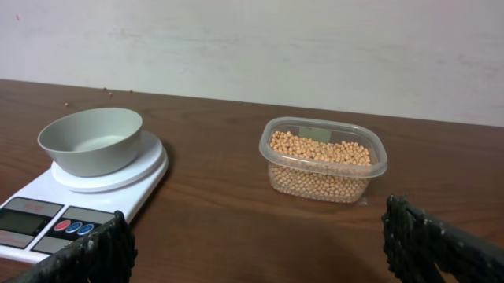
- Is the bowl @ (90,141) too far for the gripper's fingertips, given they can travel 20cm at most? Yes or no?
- yes
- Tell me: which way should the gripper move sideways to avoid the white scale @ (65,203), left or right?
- right
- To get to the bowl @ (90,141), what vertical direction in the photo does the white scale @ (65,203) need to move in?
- up
